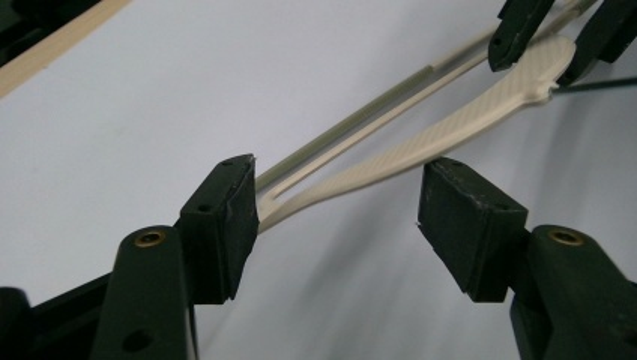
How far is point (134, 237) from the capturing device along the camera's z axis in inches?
2.88

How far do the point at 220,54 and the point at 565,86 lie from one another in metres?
0.25

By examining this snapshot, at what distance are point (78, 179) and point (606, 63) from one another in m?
0.37

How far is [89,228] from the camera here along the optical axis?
0.649ft

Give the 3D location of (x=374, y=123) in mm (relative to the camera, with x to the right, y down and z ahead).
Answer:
(37, -37, 215)

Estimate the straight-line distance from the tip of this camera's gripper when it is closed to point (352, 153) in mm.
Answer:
95

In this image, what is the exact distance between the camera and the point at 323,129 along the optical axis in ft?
0.71

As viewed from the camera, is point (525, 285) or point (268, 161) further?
point (268, 161)

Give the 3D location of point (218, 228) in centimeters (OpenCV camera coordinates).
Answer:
(-2.3, 1.1, 7.5)

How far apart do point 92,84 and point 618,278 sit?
0.35 m

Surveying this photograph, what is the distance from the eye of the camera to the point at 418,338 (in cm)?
14.5

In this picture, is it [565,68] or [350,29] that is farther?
[350,29]

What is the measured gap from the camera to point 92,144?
0.24 m

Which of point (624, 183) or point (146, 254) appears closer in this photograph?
point (146, 254)

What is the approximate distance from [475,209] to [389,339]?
9.4 cm

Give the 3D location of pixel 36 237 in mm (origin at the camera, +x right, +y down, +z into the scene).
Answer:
(-173, 35, 199)

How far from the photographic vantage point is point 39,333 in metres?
0.06

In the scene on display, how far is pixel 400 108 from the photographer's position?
0.22 m

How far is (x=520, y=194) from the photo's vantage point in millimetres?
176

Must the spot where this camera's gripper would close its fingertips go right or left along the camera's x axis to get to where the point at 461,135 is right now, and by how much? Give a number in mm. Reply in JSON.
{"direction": "right", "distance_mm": 33}

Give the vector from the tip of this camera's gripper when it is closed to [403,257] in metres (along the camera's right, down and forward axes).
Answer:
(0.033, 0.037, 0.054)

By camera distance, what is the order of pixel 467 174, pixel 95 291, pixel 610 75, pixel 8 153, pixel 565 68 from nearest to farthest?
pixel 95 291, pixel 467 174, pixel 565 68, pixel 610 75, pixel 8 153

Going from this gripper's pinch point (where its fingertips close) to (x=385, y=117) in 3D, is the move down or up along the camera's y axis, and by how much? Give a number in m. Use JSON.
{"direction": "up", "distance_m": 0.044}

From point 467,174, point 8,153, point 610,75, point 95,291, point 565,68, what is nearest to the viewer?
point 95,291

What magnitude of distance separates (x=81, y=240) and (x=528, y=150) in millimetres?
270

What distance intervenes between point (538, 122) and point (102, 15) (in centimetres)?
46.4

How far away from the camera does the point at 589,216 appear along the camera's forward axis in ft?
0.54
